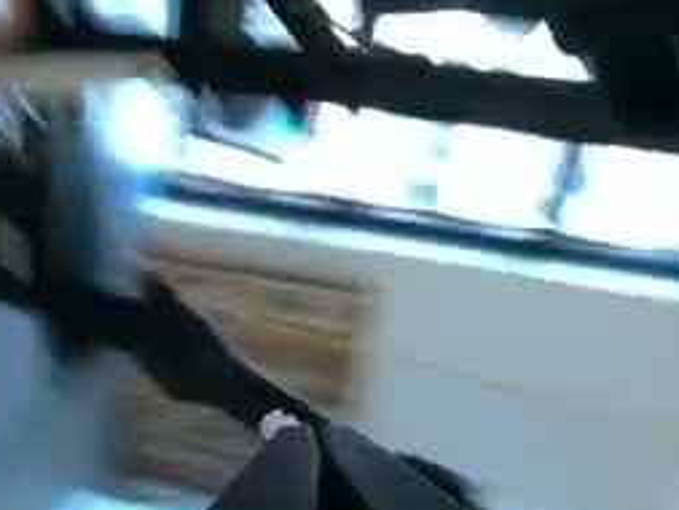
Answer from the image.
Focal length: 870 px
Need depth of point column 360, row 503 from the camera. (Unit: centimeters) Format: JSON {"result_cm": 8.2}
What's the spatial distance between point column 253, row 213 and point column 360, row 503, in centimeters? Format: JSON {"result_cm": 351.1}
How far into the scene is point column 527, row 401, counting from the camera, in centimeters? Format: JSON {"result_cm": 325.8}
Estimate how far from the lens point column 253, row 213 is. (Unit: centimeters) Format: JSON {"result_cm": 356.8}
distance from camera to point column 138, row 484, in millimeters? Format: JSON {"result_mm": 3688}
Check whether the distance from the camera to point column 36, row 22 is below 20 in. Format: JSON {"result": false}
